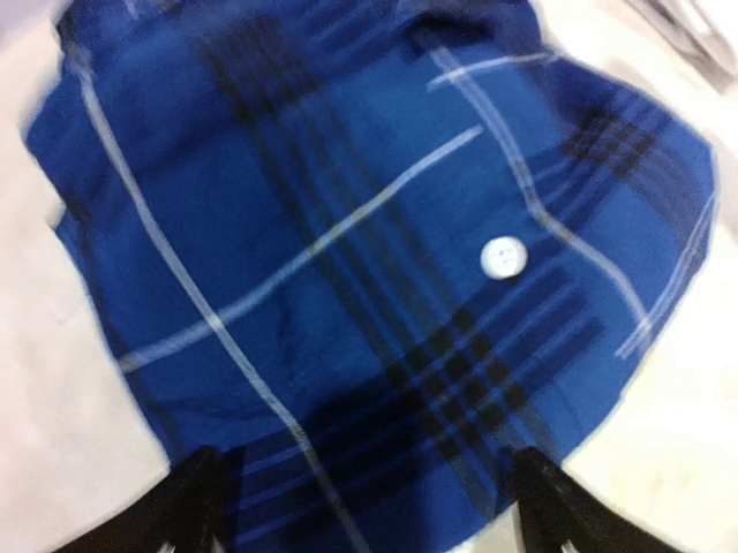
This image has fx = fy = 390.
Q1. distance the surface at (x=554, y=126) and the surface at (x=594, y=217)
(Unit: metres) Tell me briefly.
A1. Approximately 0.047 meters.

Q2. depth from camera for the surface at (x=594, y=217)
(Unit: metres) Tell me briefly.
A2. About 0.125 meters from the camera.

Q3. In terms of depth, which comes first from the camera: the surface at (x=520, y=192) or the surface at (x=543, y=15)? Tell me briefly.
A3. That's the surface at (x=520, y=192).

